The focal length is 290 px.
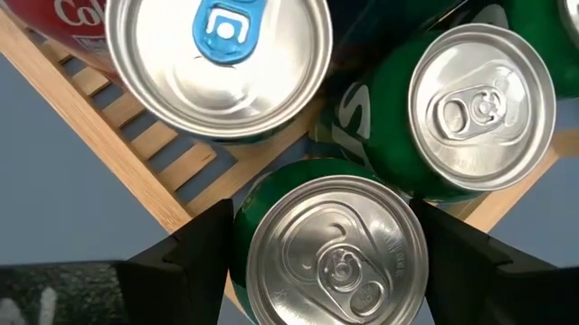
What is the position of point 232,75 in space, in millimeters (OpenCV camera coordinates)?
(-13, -20, 66)

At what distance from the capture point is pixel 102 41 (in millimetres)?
91

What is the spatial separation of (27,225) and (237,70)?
7.59 inches

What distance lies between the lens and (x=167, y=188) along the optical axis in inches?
7.02

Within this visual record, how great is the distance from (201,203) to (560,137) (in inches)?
10.10

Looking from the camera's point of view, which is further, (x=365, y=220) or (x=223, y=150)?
(x=223, y=150)

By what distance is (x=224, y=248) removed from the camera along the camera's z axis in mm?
86

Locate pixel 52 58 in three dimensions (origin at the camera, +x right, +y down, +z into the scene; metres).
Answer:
(-0.144, -0.064, 0.175)

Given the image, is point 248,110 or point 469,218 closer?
point 248,110

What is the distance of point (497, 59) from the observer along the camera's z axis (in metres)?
0.089

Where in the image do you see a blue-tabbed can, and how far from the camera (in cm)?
(219, 62), 6.5 cm

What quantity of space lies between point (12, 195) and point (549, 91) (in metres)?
0.267

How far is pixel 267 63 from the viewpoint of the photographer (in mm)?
66

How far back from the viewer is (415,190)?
100mm

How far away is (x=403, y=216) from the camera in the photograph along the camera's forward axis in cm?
8.2

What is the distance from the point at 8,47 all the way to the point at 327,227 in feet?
0.678

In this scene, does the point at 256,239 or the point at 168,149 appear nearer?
the point at 256,239

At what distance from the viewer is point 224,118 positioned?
66 millimetres
